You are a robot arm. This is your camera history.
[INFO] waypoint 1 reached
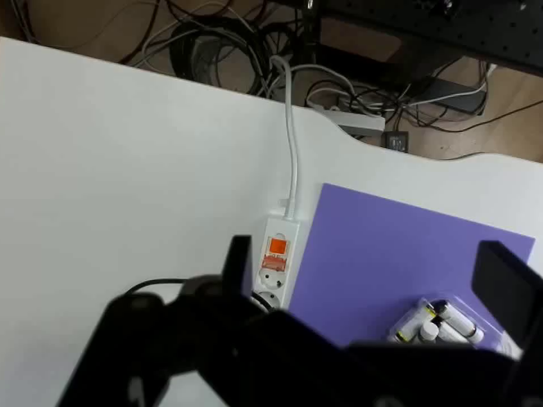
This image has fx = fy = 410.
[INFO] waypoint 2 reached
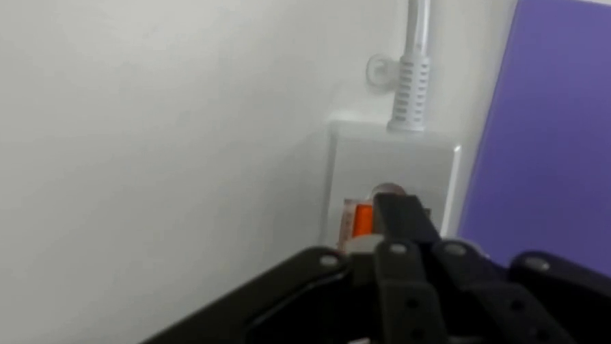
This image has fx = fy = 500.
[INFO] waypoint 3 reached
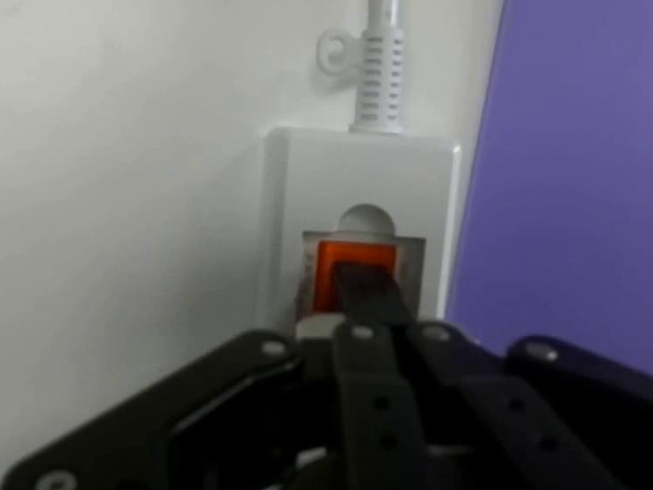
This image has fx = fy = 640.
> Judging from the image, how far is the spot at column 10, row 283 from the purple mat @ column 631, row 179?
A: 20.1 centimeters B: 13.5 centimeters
A
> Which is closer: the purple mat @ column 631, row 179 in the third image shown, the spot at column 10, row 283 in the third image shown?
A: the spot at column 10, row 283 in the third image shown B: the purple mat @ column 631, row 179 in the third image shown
A
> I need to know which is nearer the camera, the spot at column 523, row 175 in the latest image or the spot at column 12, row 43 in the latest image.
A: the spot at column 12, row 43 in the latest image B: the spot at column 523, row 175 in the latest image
A
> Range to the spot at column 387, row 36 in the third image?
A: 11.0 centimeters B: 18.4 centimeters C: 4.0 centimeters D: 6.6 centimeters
B
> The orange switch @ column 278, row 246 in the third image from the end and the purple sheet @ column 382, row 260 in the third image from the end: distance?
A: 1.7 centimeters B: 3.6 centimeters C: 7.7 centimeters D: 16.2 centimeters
D
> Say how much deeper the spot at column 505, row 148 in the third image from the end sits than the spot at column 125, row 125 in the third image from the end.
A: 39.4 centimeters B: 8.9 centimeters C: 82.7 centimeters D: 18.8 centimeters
C
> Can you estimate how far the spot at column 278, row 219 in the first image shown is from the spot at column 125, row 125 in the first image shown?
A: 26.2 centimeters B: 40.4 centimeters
A
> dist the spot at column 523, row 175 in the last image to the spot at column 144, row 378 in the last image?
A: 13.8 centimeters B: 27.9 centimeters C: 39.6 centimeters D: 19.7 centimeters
A
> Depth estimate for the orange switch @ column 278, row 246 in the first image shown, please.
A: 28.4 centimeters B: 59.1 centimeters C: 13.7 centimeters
B
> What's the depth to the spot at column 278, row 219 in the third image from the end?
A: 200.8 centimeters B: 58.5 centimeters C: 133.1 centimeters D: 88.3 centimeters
B
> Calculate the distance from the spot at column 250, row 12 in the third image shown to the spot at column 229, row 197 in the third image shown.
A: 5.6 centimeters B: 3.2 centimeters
A
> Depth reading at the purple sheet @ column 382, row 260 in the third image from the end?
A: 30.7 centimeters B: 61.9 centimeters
B
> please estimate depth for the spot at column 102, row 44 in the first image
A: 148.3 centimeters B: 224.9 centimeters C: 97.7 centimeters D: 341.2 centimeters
A
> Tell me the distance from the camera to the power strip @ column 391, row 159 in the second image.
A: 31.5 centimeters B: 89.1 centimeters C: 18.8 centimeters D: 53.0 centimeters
C
